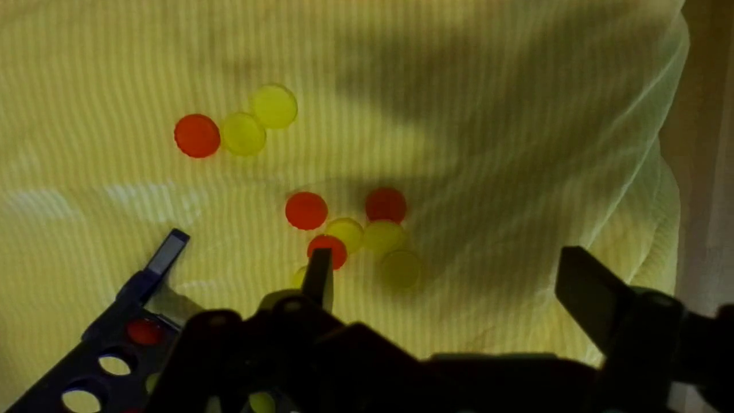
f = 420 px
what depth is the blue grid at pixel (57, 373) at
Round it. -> The blue grid at pixel (57, 373) sits 25 cm from the camera.
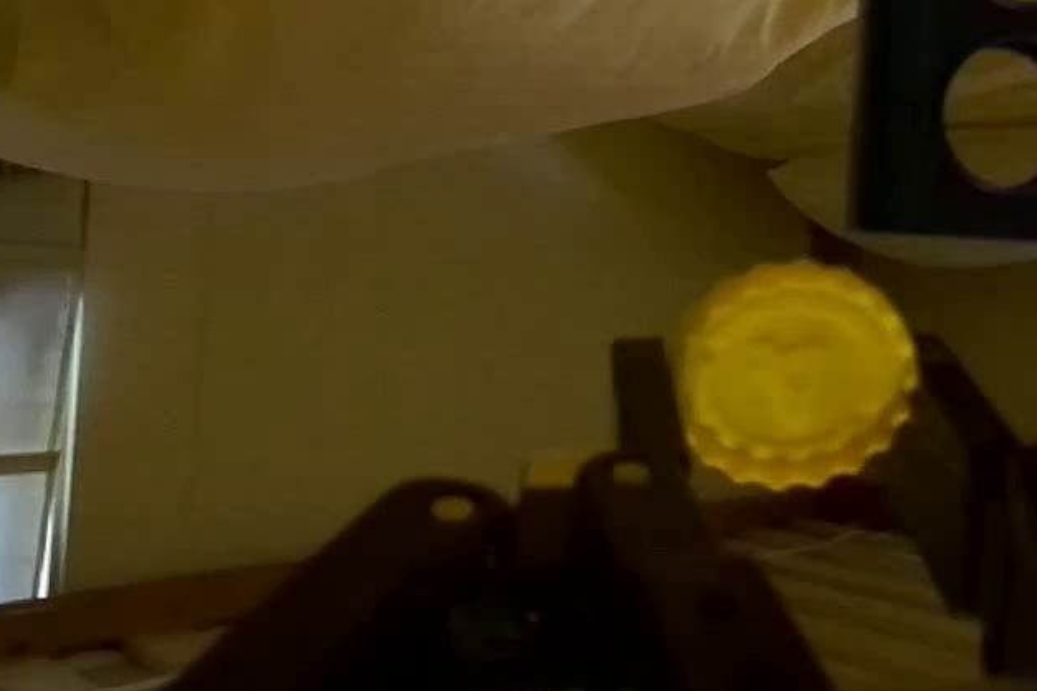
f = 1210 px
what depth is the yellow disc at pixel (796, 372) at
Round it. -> The yellow disc at pixel (796, 372) sits 15 cm from the camera.
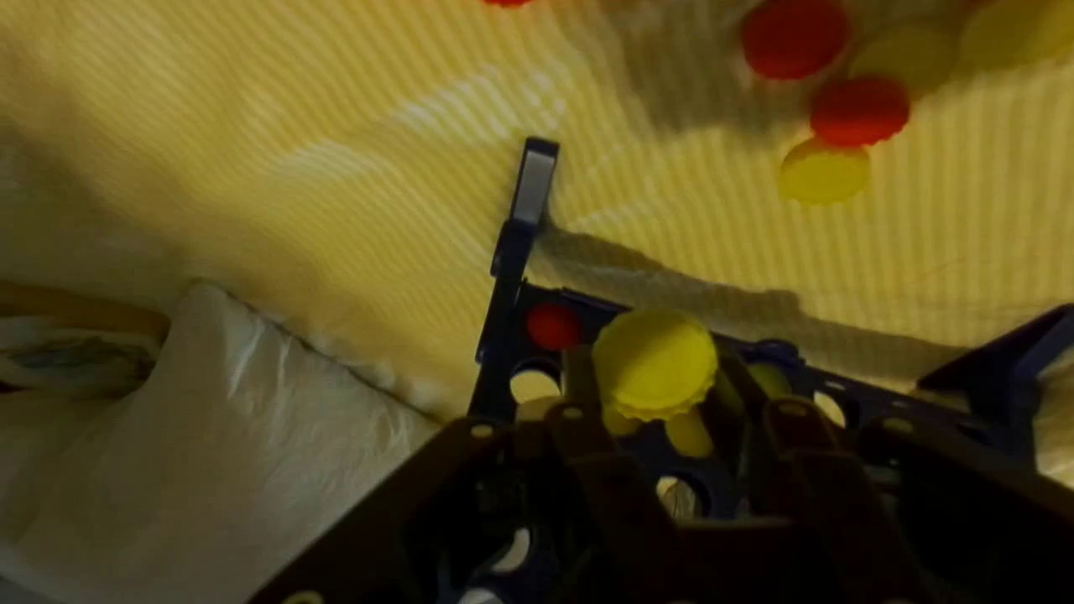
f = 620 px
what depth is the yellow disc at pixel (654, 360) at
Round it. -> The yellow disc at pixel (654, 360) sits 15 cm from the camera.
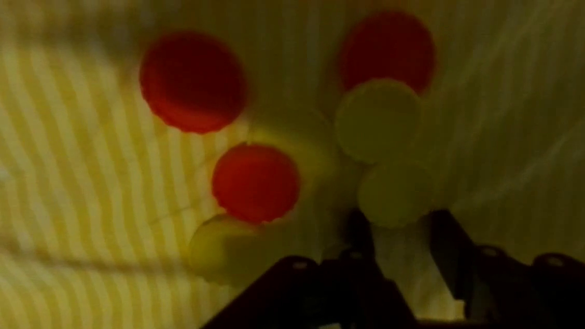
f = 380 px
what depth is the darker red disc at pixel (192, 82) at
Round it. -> The darker red disc at pixel (192, 82) sits 12 cm from the camera.
